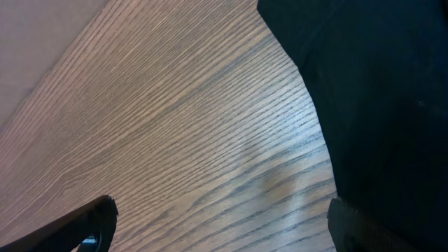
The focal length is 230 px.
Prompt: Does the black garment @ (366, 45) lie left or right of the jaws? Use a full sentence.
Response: Relative to my fingers, the black garment @ (366, 45) is on my right.

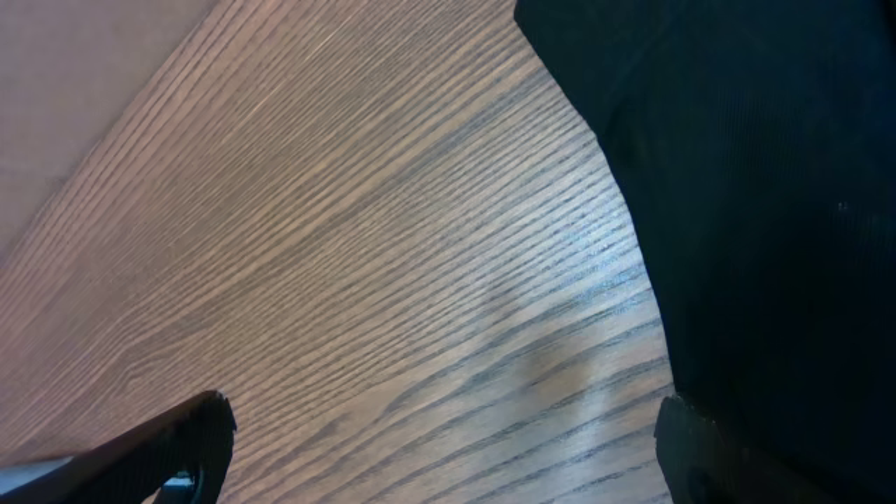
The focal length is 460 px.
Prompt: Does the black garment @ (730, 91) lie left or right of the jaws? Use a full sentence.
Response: Relative to my fingers, the black garment @ (730, 91) is on my right.

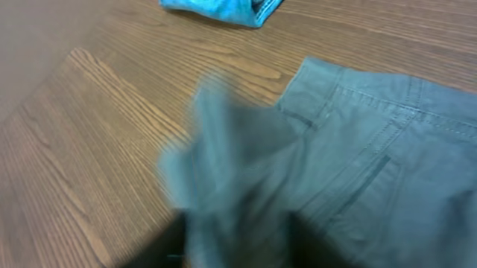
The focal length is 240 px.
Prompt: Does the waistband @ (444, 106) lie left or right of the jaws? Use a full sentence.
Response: Relative to my fingers, the waistband @ (444, 106) is on my right.

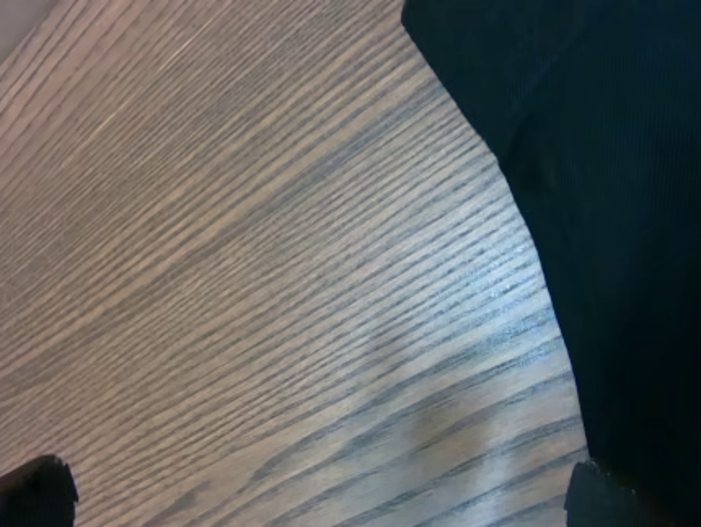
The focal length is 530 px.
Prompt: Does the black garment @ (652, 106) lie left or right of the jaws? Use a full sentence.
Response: Relative to my fingers, the black garment @ (652, 106) is on my right.

